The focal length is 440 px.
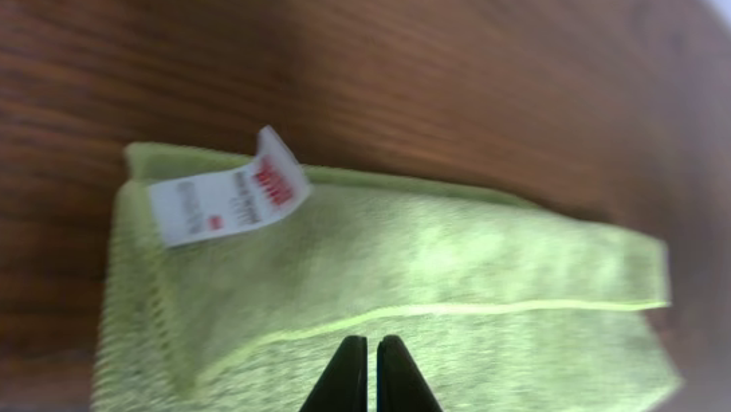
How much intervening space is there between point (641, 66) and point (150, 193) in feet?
1.23

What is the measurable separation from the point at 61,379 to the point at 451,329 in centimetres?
13.0

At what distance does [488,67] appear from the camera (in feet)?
0.73

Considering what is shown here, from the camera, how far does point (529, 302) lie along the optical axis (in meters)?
0.20

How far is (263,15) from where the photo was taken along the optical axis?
0.15 m

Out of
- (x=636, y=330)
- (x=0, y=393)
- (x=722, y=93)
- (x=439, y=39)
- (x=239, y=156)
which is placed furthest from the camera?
(x=722, y=93)

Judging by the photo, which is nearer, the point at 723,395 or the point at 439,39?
the point at 439,39

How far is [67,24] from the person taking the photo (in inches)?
4.53

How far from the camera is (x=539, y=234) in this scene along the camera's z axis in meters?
0.20

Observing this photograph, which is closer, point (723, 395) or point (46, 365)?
point (46, 365)

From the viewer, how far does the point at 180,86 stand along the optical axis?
0.13 meters

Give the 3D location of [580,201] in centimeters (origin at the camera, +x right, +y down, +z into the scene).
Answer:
(13.6, -0.3, 27.3)

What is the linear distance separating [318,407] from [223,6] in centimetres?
12.8

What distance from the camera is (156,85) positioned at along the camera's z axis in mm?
128

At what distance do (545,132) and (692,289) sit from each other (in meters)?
0.26

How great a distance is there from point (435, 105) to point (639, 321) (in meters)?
0.20

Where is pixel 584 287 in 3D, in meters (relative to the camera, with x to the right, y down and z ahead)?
(0.115, 0.043, 0.228)

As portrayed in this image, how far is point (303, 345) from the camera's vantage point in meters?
0.14

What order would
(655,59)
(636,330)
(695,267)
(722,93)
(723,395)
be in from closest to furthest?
(636,330) < (655,59) < (695,267) < (723,395) < (722,93)

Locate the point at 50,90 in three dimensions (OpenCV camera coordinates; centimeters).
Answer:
(-8.2, -3.0, 11.2)

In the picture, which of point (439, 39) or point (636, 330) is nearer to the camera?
point (439, 39)

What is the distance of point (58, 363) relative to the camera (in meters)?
0.11

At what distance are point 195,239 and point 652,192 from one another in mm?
356
